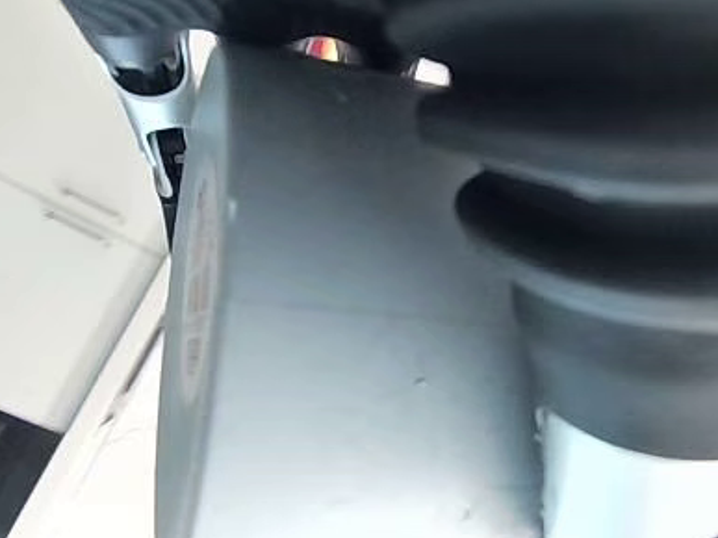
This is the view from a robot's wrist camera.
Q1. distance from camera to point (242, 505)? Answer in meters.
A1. 0.071 m

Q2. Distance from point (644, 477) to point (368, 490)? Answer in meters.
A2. 0.034 m

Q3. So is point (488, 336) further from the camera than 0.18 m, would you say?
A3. nope

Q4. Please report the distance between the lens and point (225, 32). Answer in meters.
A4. 0.086 m

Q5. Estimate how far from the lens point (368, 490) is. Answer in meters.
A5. 0.075 m

